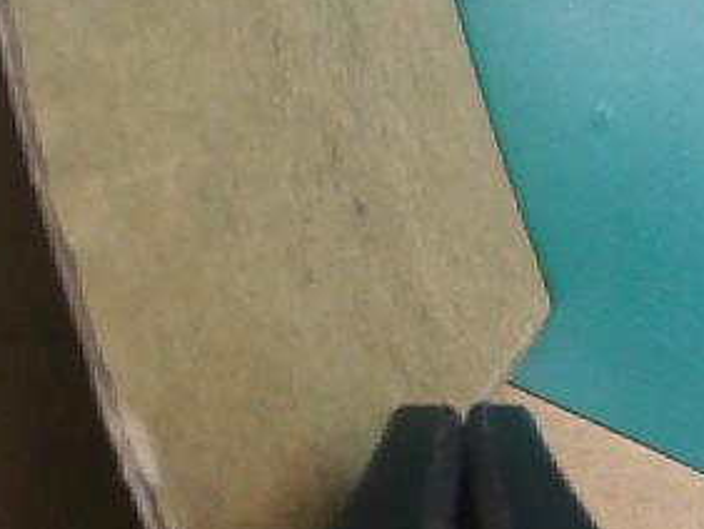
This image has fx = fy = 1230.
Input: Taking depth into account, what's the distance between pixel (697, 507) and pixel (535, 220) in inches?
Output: 2.7 inches
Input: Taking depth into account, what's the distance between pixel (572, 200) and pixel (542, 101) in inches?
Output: 0.9 inches
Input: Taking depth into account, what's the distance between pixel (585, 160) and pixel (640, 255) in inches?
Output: 0.9 inches
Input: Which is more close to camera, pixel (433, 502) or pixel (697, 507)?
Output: pixel (433, 502)
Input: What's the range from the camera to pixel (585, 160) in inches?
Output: 10.3 inches
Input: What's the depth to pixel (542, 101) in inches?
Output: 10.4 inches
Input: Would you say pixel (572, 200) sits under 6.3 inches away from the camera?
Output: no
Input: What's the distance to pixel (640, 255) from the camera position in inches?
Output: 10.3 inches
